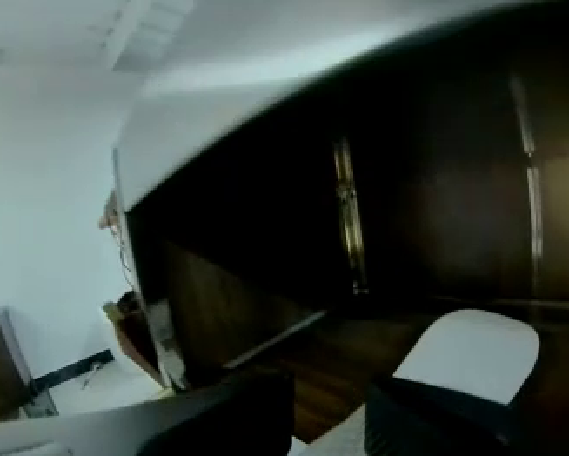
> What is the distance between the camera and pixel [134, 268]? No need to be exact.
It's about 296mm away.
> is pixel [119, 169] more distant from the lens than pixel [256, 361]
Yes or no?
no
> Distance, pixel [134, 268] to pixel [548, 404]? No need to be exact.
About 453mm apart.
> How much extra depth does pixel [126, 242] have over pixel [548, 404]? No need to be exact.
162mm.
